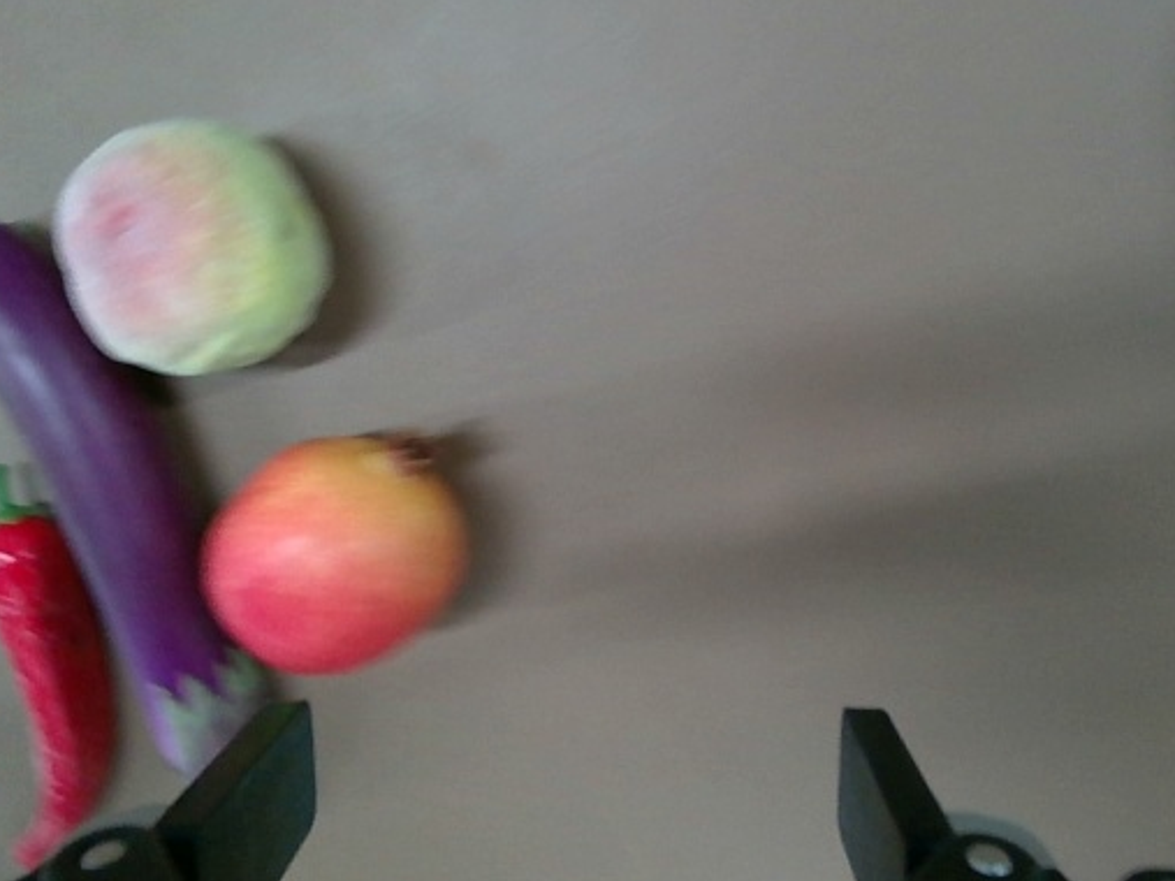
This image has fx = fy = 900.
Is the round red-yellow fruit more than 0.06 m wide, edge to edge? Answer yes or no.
yes
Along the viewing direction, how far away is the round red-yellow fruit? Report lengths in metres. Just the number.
0.271
